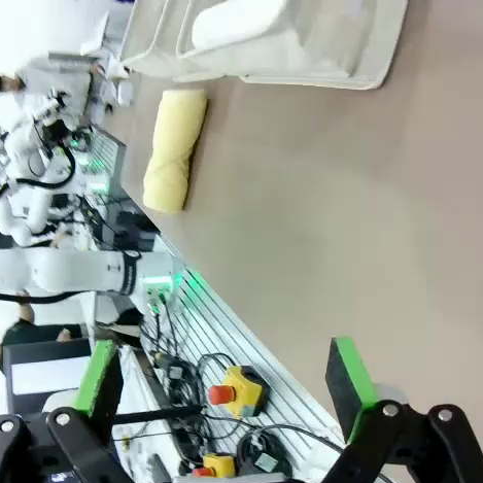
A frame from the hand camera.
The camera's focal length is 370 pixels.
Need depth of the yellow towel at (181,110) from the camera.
23.4 inches
